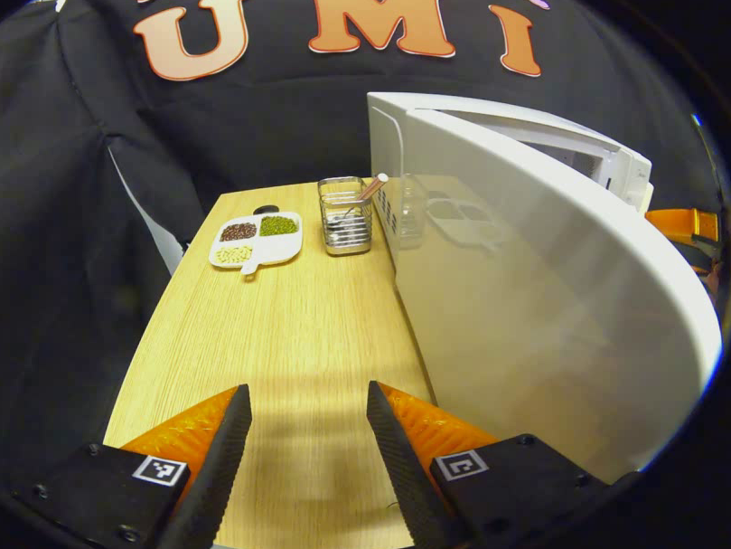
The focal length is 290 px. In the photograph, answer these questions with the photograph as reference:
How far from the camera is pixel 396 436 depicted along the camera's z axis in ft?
0.315

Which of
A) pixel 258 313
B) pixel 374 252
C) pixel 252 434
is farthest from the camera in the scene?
pixel 374 252

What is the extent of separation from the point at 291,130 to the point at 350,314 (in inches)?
21.80

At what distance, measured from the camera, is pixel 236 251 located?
0.431m

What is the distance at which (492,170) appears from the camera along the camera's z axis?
126 mm

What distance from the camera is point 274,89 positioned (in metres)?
0.526

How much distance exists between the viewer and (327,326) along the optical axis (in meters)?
0.336

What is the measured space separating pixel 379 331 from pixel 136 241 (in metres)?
0.822

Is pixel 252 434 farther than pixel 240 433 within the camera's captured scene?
Yes

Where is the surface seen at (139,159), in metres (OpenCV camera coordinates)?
(-0.634, -0.390, 0.585)

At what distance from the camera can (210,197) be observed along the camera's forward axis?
77.8 centimetres

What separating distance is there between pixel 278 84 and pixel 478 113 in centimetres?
52.3

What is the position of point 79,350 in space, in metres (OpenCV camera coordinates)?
(-0.655, 0.220, 0.405)

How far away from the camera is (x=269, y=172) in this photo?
70.3cm

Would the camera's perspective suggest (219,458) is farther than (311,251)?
No

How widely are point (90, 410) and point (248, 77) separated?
103.0 cm

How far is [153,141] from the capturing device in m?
0.584
